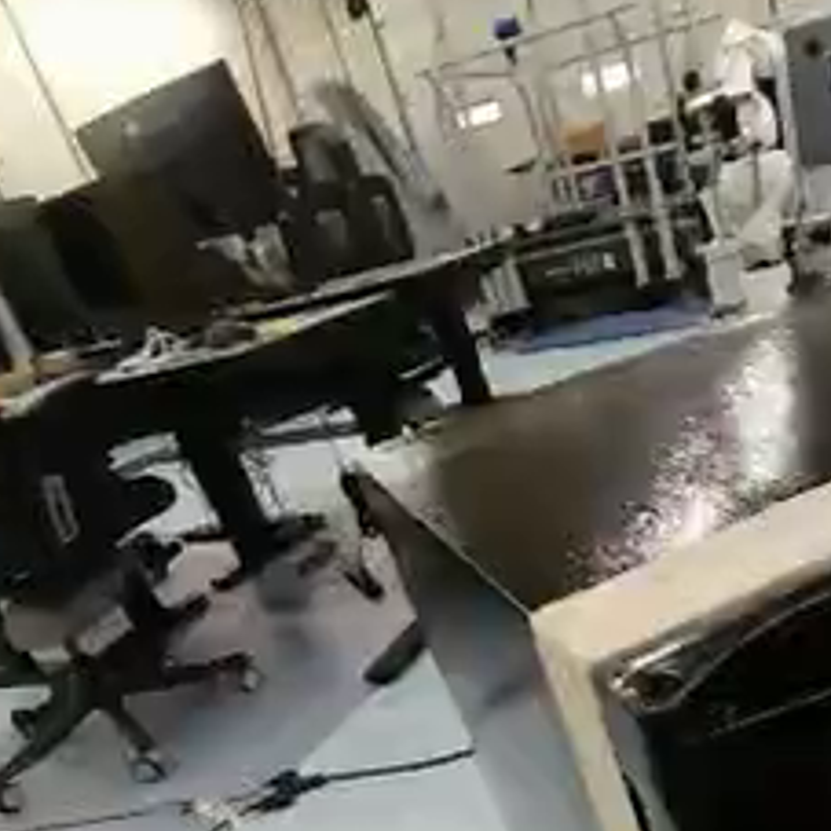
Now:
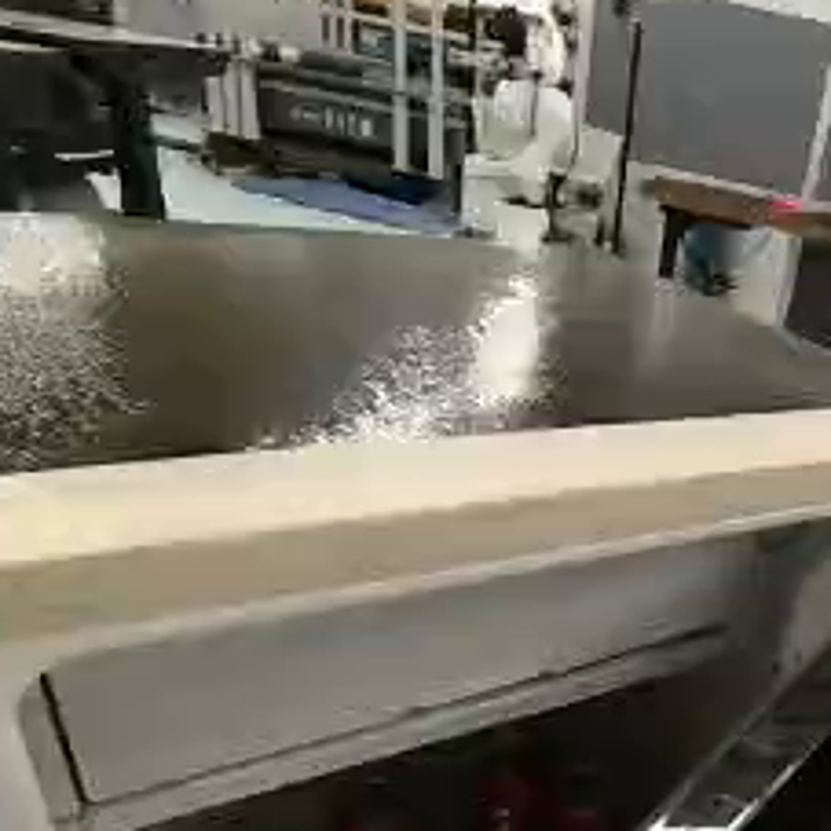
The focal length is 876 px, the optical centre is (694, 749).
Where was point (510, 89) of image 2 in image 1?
[735, 169]
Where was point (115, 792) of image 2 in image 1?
hidden
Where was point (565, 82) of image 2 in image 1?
[779, 140]
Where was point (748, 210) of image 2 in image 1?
out of view
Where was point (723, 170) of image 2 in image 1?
out of view
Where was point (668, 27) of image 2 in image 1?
out of view
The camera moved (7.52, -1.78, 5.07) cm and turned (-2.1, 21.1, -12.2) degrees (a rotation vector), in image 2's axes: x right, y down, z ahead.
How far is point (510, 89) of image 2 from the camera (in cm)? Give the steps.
Same point in image 1: (735, 169)
Lens distortion: too large to triangulate
Estimated depth ≈ 234.9 cm
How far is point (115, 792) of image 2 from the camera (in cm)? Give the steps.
Same point in image 1: hidden, so can't triangulate
Estimated depth ≈ 32.7 cm
